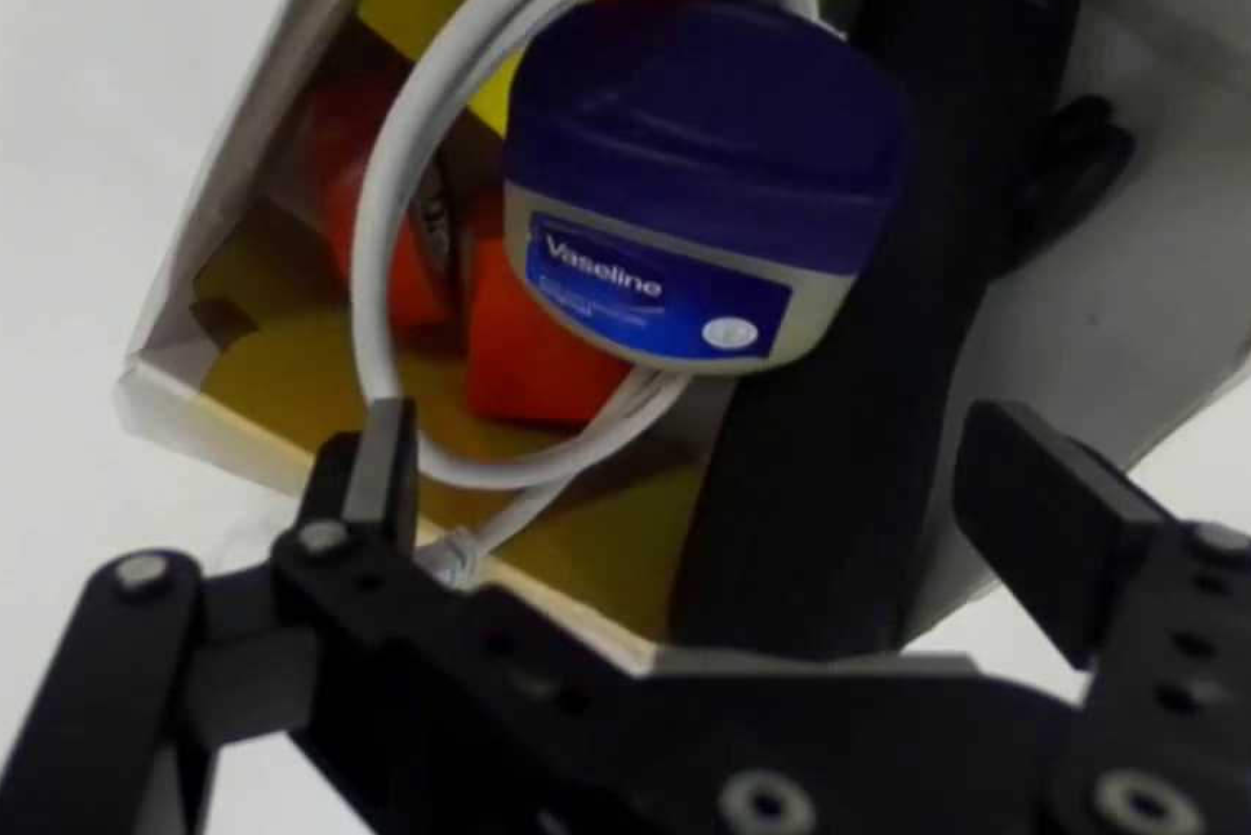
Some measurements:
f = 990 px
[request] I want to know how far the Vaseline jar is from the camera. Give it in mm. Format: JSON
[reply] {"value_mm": 166}
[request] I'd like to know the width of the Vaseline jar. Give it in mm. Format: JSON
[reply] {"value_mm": 67}
